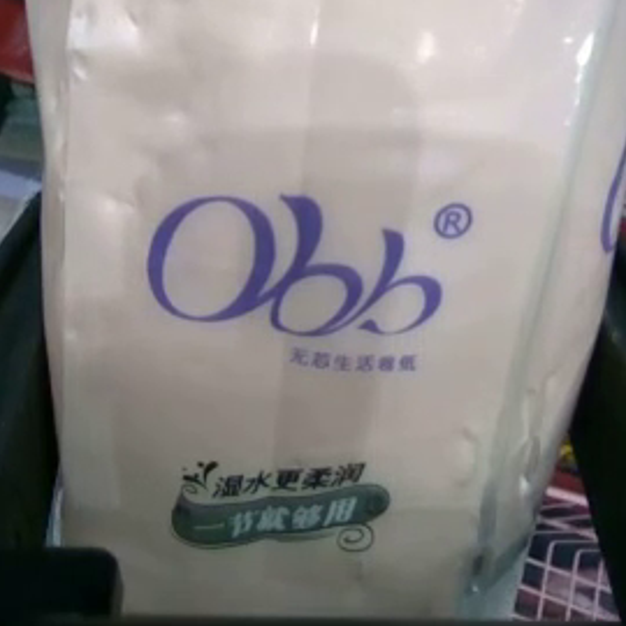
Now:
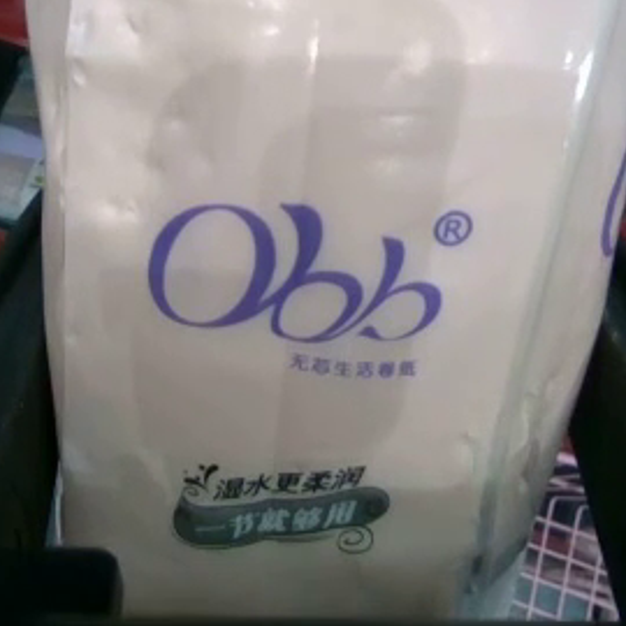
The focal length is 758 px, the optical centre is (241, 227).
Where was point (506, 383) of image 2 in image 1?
moved
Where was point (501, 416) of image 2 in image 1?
moved
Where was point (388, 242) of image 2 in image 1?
moved
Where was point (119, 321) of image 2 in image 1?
moved
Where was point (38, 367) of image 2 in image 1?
on the gripper
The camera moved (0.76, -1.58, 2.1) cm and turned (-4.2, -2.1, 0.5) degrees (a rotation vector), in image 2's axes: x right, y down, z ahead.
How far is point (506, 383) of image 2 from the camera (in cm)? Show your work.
Match in image 1: it moved, so can't triangulate
Depth ~ 8.2 cm
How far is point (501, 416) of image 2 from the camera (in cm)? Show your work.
Match in image 1: it moved, so can't triangulate
Depth ~ 8.3 cm
